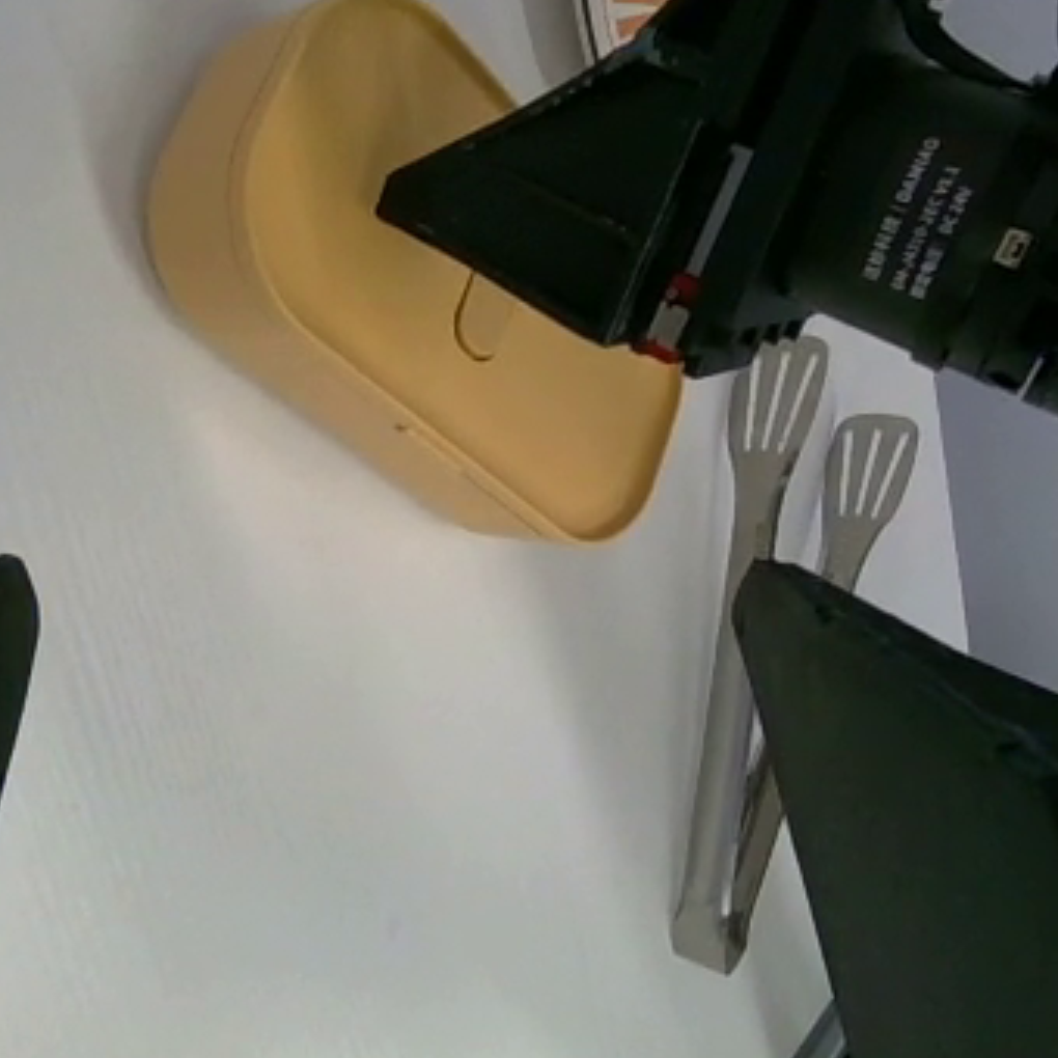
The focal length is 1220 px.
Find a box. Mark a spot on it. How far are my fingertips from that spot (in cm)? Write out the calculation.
Where the fingertips would meet: at (393, 595), depth: about 14.9 cm
Box: at (343, 210), depth: about 30.8 cm
Forward = object depth - fingertip depth = 30.8 - 14.9 = 15.9 cm
Right of the fingertips: about -1.5 cm
Down from the fingertips: about -7.7 cm
Total distance = sqrt(forward^2 + right^2 + down^2) = sqrt(15.9^2 + (-1.5)^2 + (-7.7)^2) = 17.7 cm
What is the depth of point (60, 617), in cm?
30.7
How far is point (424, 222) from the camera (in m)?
0.298
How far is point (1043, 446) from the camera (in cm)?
74.4
